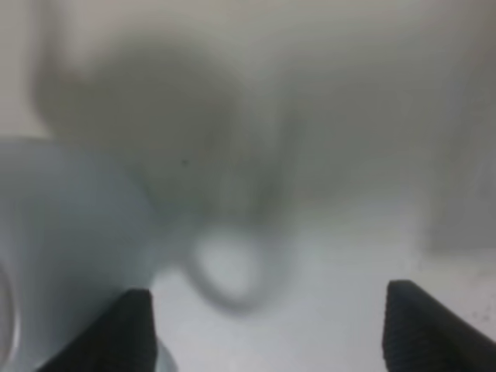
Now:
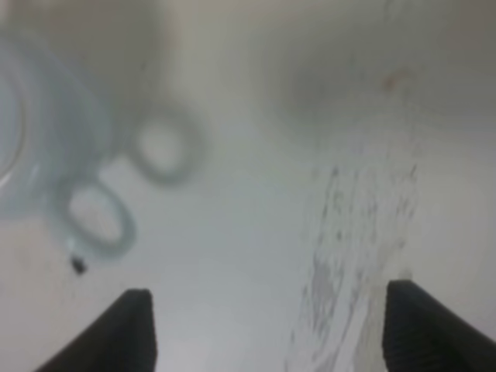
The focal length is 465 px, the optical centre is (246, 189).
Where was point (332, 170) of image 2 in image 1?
hidden
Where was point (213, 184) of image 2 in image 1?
[264, 322]
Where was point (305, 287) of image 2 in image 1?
out of view
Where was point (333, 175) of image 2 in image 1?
hidden
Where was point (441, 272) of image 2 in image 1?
out of view
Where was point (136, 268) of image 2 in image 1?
out of view
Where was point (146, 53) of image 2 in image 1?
[193, 136]
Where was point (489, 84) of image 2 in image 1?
out of view
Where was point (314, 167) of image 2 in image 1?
hidden
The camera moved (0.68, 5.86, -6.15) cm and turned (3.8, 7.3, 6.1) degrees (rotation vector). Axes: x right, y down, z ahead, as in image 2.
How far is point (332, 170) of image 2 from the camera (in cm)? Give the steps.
Same point in image 1: hidden, so can't triangulate
Estimated depth ≈ 21.2 cm
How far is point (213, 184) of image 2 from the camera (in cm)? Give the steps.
Same point in image 1: (264, 322)
Lens distortion: small
Corrected for the turn = (264, 322) rotated by (-3.8, -7.3, -6.1) degrees = (221, 357)
Shift in y = 357 - 184 = 173 px
Pixels from centre = 357 - 189 = 168 px
Depth = (focal length × move down - pixels from centre × move ahead) / shift = (465 × 5.86 - 168 × (-6.15)) / 173 = (2724.9 - (-1033.2)) / 173 = 3758.1 / 173 = 21.7 cm
